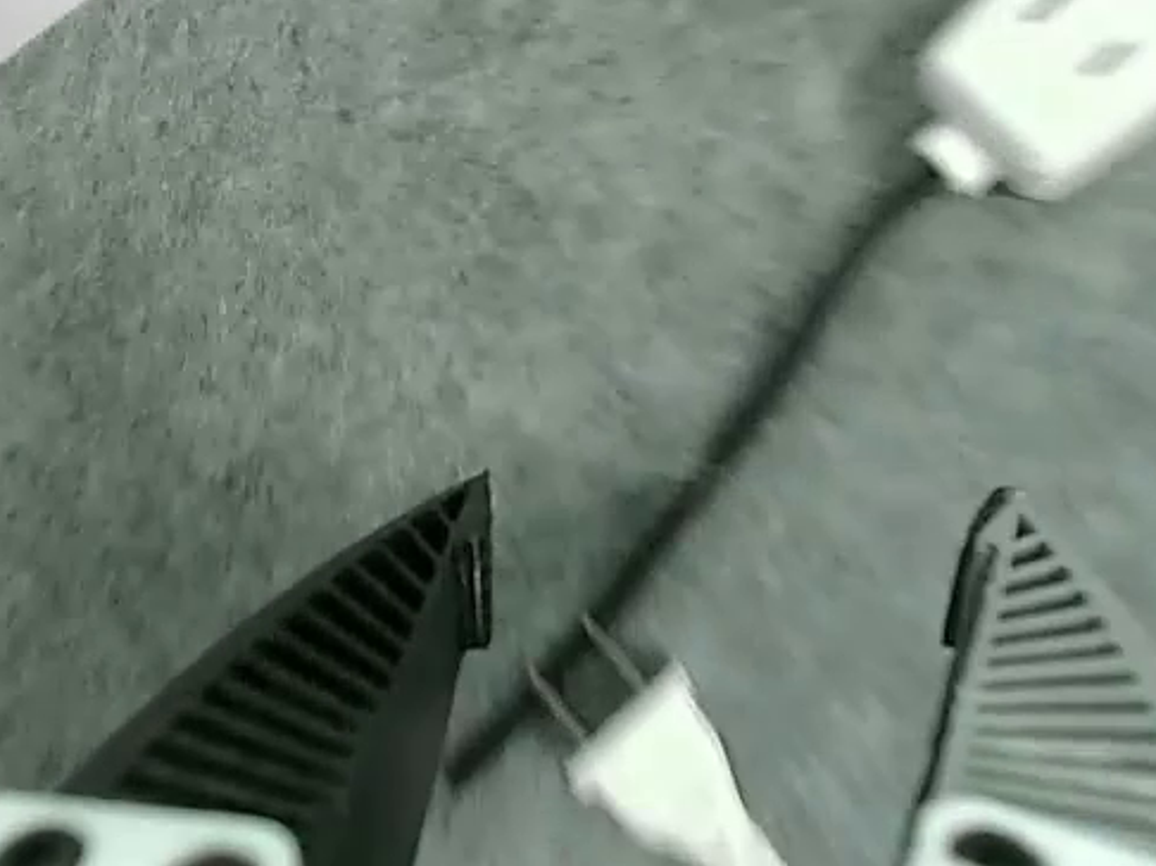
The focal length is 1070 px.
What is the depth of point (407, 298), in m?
0.200
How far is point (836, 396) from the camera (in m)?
0.172
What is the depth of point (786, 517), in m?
0.171
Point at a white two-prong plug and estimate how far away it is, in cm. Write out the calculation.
Position in the image: (679, 793)
Edge pixels: (613, 815), (726, 754)
Apparent size = √((726 − 613)² + (815 − 754)²) = 128 px
True size ≈ 2.0 cm
Distance = focal length × true size / apparent size = 1070 × 2.0 / 128 = 16.7 cm
